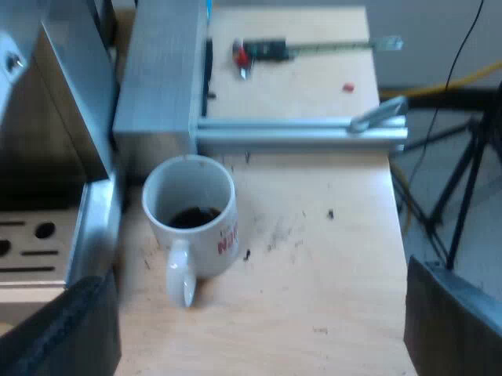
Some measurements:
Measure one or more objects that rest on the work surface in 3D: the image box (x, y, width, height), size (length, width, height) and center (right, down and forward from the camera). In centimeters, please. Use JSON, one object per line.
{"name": "white mug", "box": [142, 155, 96, 152], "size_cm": [11.8, 7.9, 9.4], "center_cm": [-4.8, 4.6, 45.4]}

